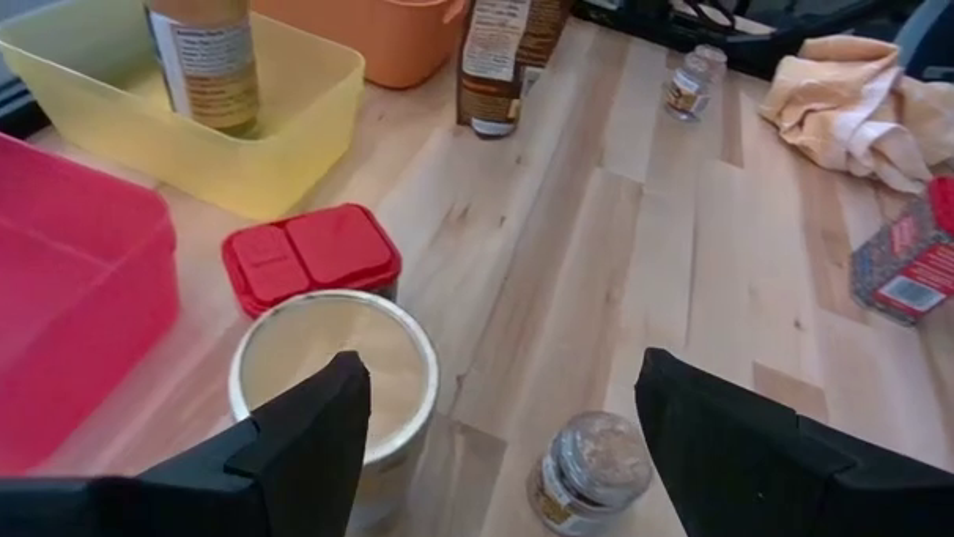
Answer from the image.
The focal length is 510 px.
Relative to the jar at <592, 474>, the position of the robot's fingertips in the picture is higher.
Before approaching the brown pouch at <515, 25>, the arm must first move 0.033 m right and 0.110 m up.
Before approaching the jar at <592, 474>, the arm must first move 0.044 m right and 0.082 m down.
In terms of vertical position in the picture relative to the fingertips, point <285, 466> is further down.
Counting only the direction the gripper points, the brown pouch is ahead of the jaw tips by 0.318 m.
